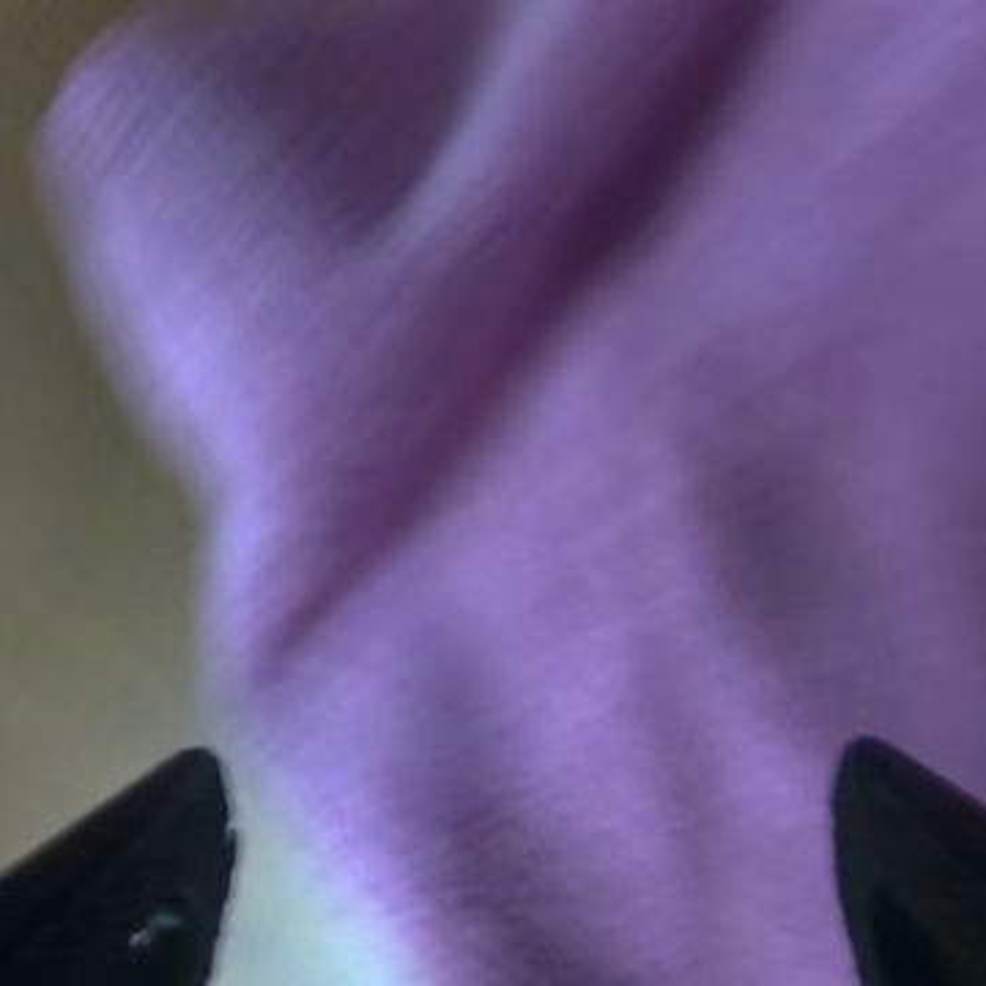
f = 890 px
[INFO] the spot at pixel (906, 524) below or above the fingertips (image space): above
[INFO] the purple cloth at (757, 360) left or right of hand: right
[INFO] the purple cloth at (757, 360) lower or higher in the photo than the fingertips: higher
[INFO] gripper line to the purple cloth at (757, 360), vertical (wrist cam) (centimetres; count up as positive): 3
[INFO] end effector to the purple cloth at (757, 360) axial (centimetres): 7
